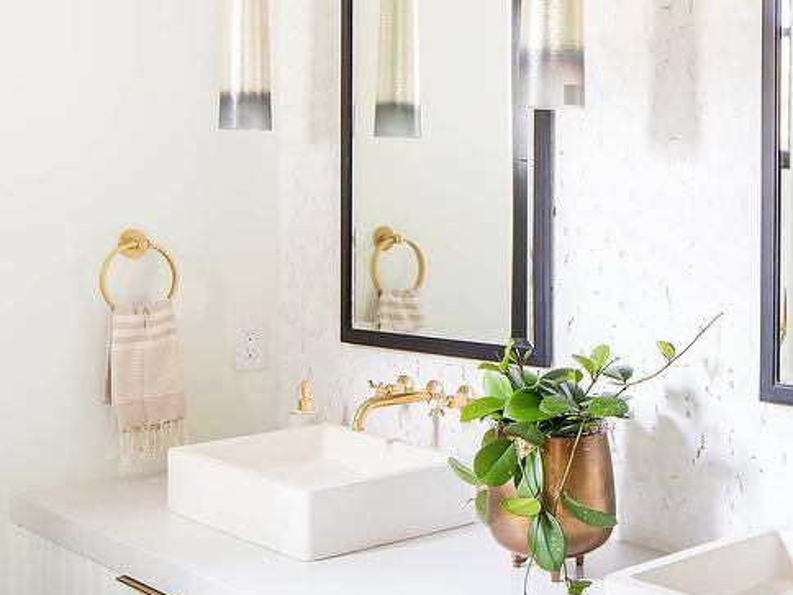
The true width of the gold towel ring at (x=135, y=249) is 0.14 m.
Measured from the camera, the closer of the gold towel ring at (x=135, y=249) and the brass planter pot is the brass planter pot.
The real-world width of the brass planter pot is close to 0.15 m.
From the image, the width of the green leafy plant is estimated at 0.32 m.
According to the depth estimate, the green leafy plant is 2.40 m from the camera.
